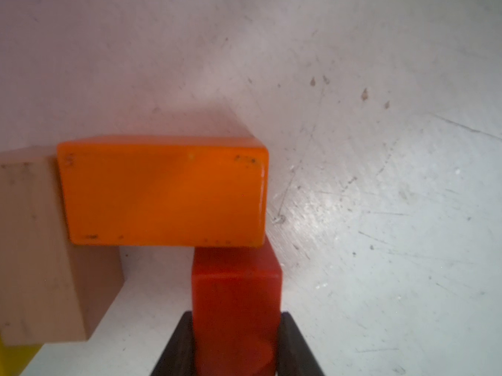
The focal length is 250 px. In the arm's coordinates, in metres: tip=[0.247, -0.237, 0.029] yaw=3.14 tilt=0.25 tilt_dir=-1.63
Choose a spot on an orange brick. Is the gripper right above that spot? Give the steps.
Orange brick: pixel (153, 191)
Spot straight below the gripper: (233, 325)
Error right in the picture ≈ -0.023 m
Error up in the picture ≈ 0.053 m
Picture right, in the arm's axes = (cos(yaw), sin(yaw)) = (cos(3.14), sin(3.14)) = (-1.000, 0.002)
Picture up, in the arm's axes = (-sin(yaw), cos(yaw)) = (-0.002, -1.000)
Move = error right × picture right + error up × picture up = -0.023 × (-1.000, 0.002) + 0.053 × (-0.002, -1.000) = (0.023, -0.053) m
New position = tip + move = (0.247, -0.237) + (0.023, -0.053) = (0.270, -0.290) m
Length of the move = √(0.023² + (-0.053)²) = 0.058 m
Lined up (within 0.02 m)? 0.058 ≥ 0.02, so no
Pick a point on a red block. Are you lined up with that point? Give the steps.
Red block: pixel (235, 274)
Spot straight below the gripper: (233, 325)
Error right in the picture ≈ 0.001 m
Error up in the picture ≈ 0.029 m
Picture right, in the arm's axes = (cos(yaw), sin(yaw)) = (cos(3.14), sin(3.14)) = (-1.000, 0.002)
Picture up, in the arm's axes = (-sin(yaw), cos(yaw)) = (-0.002, -1.000)
Move = error right × picture right + error up × picture up = 0.001 × (-1.000, 0.002) + 0.029 × (-0.002, -1.000) = (-0.001, -0.029) m
New position = tip + move = (0.247, -0.237) + (-0.001, -0.029) = (0.246, -0.266) m
Length of the move = √((-0.001)² + (-0.029)²) = 0.029 m
Lined up (within 0.02 m)? 0.029 ≥ 0.02, so no
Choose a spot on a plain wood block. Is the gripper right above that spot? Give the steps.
Plain wood block: pixel (51, 282)
Spot straight below the gripper: (233, 325)
Error right in the picture ≈ -0.058 m
Error up in the picture ≈ 0.025 m
Picture right, in the arm's axes = (cos(yaw), sin(yaw)) = (cos(3.14), sin(3.14)) = (-1.000, 0.002)
Picture up, in the arm's axes = (-sin(yaw), cos(yaw)) = (-0.002, -1.000)
Move = error right × picture right + error up × picture up = -0.058 × (-1.000, 0.002) + 0.025 × (-0.002, -1.000) = (0.058, -0.025) m
New position = tip + move = (0.247, -0.237) + (0.058, -0.025) = (0.305, -0.262) m
Length of the move = √(0.058² + (-0.025)²) = 0.063 m
Lined up (within 0.02 m)? 0.063 ≥ 0.02, so no
